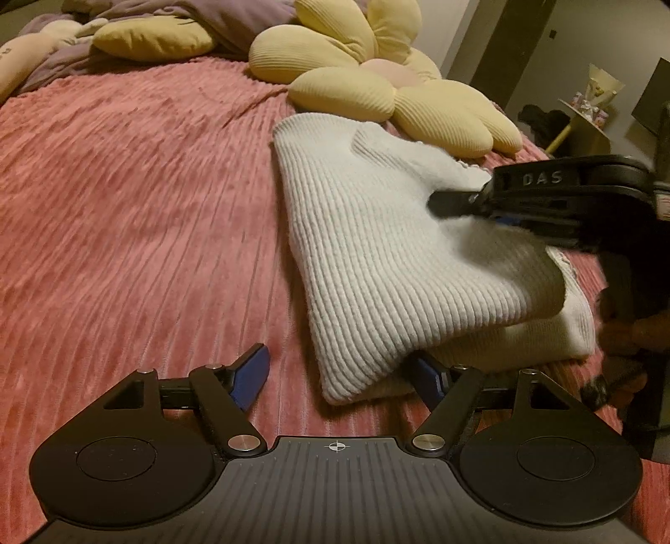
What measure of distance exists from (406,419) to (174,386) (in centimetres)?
11.2

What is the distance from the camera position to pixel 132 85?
1.190 ft

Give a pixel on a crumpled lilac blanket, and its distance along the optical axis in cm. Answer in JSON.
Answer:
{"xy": [234, 21], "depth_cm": 45.8}

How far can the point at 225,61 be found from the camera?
50.6 centimetres

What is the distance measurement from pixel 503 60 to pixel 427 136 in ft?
11.29

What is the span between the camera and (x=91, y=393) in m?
0.11

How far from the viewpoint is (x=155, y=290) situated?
0.548 ft

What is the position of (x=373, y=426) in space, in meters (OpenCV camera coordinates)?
(0.018, 0.073, 0.141)

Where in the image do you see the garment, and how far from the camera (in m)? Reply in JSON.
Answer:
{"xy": [377, 252], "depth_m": 0.156}

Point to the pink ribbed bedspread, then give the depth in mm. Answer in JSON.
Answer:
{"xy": [147, 209], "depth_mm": 213}

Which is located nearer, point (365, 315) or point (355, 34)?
point (365, 315)

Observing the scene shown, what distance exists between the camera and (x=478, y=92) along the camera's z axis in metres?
0.57

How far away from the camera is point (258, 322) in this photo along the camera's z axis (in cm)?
17.0

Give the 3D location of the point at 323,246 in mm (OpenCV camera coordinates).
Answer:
(-6, -15, 158)

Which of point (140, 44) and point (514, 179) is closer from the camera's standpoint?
point (514, 179)

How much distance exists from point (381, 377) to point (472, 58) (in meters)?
4.16

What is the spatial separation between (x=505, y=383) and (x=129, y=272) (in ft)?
0.69

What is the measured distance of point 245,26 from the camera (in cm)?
46.5

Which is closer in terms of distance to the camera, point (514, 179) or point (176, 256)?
point (514, 179)

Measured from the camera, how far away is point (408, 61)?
22.48 inches
